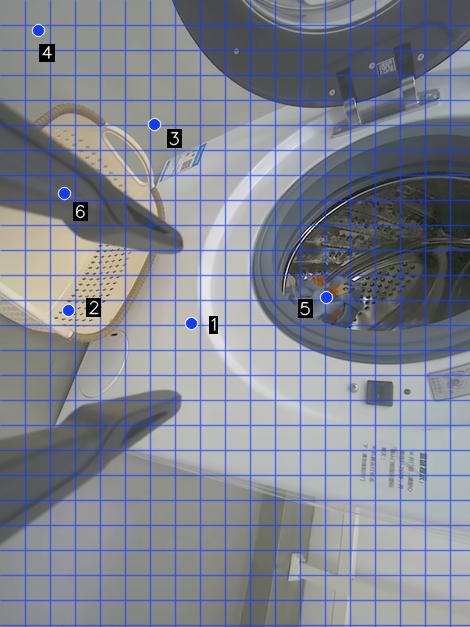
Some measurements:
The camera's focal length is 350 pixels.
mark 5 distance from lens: 574 mm
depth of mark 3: 765 mm
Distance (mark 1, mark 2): 219 mm
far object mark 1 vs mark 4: mark 4
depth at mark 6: 66 mm
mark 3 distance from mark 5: 553 mm
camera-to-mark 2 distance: 531 mm
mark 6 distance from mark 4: 713 mm
